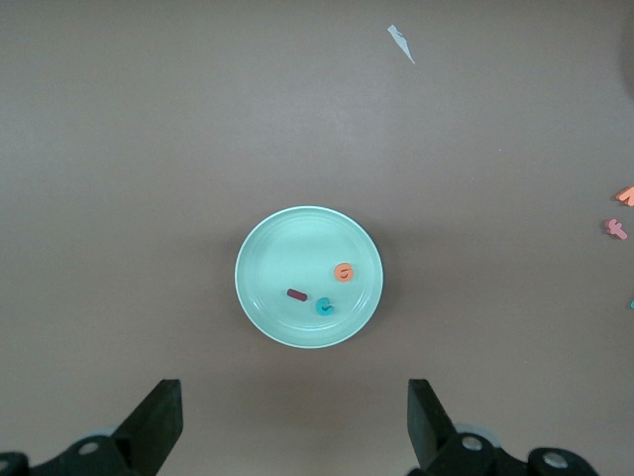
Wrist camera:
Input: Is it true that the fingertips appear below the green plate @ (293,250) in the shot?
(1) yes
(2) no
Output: (1)
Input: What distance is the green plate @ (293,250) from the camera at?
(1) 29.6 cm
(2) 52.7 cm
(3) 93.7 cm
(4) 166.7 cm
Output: (2)
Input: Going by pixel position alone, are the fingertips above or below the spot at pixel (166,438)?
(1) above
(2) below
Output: (1)
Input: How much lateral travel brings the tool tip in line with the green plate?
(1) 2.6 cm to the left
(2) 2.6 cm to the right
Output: (1)
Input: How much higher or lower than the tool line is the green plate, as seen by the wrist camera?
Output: 1.9 cm up.
